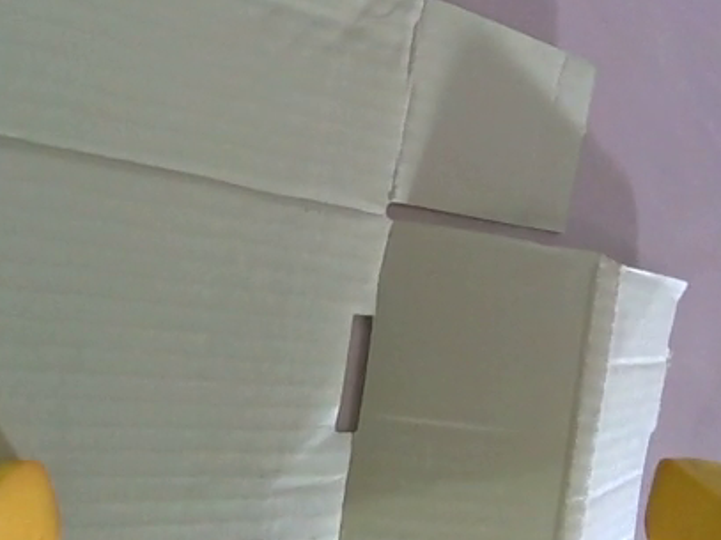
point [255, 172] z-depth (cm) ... 10.8
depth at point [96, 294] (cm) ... 9.7
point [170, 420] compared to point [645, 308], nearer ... point [170, 420]
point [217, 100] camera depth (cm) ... 10.4
